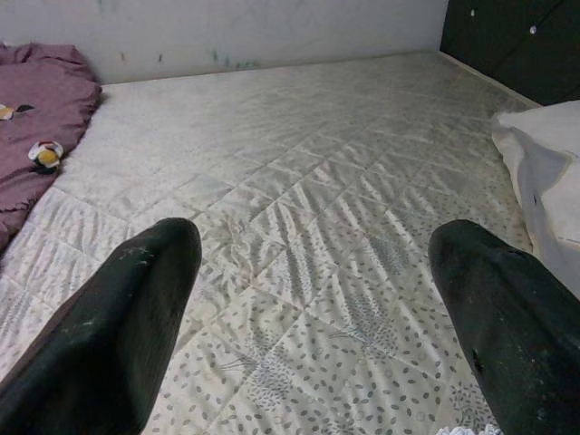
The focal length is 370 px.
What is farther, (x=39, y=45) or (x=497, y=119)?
(x=39, y=45)

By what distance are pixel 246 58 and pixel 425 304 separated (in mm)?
1096

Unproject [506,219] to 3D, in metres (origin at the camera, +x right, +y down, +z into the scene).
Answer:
(0.374, 0.005, 0.651)

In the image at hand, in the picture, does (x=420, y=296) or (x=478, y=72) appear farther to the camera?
(x=478, y=72)

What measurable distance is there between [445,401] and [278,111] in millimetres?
813

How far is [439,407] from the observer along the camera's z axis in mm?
409

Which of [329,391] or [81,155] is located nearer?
[329,391]

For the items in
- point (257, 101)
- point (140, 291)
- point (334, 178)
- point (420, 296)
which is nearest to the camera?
point (140, 291)

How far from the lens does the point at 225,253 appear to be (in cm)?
60.9

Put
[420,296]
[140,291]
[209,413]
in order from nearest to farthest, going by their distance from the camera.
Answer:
[140,291]
[209,413]
[420,296]

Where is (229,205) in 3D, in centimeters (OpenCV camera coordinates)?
(-12.0, -2.2, 70.7)

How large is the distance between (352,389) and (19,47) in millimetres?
1355

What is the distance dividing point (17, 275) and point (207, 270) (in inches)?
11.89

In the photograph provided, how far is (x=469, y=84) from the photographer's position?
44.52 inches

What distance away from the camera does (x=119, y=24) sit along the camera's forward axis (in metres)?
1.169

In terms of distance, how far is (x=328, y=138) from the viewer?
899 millimetres

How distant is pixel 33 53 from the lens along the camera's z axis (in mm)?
1132

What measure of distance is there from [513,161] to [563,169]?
0.155 meters

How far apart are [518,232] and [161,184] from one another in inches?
26.55

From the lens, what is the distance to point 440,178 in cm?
75.6

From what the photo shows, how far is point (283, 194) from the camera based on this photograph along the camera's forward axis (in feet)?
2.392

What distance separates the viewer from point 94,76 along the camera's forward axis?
4.038 feet

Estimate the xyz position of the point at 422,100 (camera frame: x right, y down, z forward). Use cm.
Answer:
(36.8, -33.1, 105.4)
